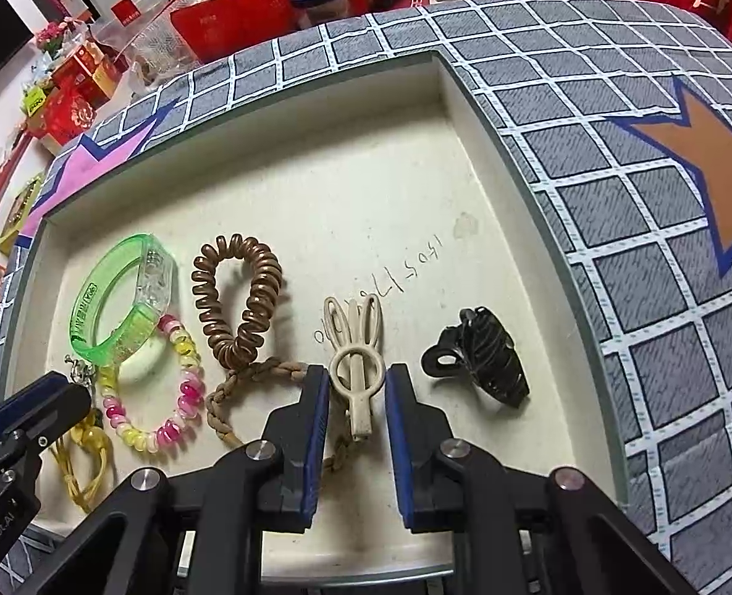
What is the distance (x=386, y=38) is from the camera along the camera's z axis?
0.242 metres

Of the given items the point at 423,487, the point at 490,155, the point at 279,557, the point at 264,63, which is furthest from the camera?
the point at 264,63

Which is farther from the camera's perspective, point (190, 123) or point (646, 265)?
point (190, 123)

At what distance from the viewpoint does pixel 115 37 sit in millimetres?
531

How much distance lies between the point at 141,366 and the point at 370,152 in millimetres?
157

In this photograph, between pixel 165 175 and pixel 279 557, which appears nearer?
pixel 279 557

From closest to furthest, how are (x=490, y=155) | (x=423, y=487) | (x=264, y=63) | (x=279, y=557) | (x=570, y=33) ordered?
(x=423, y=487) < (x=279, y=557) < (x=490, y=155) < (x=570, y=33) < (x=264, y=63)

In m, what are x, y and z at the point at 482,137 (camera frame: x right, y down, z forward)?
(0.049, -0.066, 0.143)

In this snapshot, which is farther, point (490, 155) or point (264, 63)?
point (264, 63)

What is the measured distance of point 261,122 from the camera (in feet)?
0.600

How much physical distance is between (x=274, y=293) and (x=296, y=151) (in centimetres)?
9.4

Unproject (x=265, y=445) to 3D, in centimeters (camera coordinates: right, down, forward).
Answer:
(-2.2, 3.3, 7.9)

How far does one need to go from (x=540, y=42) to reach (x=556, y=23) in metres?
0.042

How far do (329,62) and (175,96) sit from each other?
0.507ft

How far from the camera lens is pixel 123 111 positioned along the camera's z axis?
0.298 meters

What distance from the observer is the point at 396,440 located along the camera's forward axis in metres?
0.091

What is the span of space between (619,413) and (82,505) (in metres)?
0.244

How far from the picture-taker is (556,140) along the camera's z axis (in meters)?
0.166

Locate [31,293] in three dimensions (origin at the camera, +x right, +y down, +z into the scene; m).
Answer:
(-0.227, 0.000, 0.185)

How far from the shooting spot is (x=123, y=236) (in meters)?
0.207

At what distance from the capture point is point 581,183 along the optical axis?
15.3cm

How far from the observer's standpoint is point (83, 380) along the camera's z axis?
162 millimetres

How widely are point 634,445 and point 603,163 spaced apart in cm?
13.1
